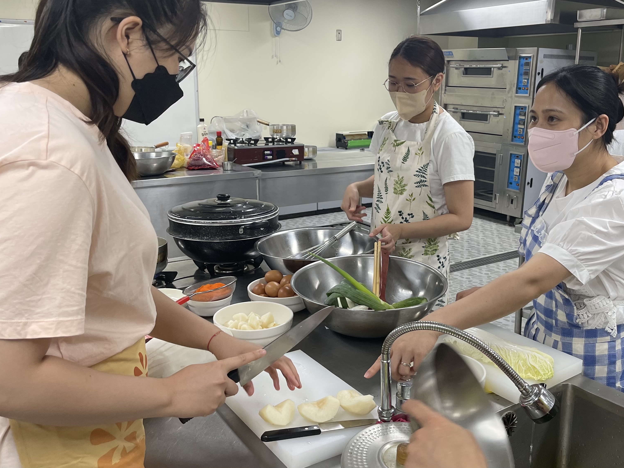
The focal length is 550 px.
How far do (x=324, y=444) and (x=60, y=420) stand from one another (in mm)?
494

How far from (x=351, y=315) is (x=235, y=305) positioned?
0.37 m

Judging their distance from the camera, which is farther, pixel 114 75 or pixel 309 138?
pixel 309 138

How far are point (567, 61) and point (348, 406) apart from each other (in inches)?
234

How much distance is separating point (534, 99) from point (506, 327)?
2.20 m

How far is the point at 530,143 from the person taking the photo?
5.62 ft

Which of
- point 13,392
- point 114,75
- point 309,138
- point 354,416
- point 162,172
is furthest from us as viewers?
point 309,138

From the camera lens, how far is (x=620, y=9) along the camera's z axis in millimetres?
5640

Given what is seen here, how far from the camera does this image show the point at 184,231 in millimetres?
2041

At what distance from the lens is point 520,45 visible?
7.17m

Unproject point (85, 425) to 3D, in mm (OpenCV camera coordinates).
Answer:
(-318, 270, 801)

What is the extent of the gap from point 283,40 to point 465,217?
17.3ft

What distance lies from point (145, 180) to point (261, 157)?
114 cm

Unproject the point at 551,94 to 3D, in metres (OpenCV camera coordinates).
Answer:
(0.71, -0.41, 1.59)

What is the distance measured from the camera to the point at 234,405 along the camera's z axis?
1.20 metres

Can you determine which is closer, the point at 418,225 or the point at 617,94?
the point at 617,94

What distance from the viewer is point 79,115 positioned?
2.56ft

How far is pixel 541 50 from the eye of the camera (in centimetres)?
565

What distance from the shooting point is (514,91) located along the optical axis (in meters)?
5.91

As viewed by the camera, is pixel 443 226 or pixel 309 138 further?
pixel 309 138

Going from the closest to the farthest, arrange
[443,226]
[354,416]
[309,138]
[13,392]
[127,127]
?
[13,392], [354,416], [443,226], [127,127], [309,138]

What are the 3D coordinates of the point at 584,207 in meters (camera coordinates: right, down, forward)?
(0.72, -0.07, 1.41)

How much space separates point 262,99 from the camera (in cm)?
684
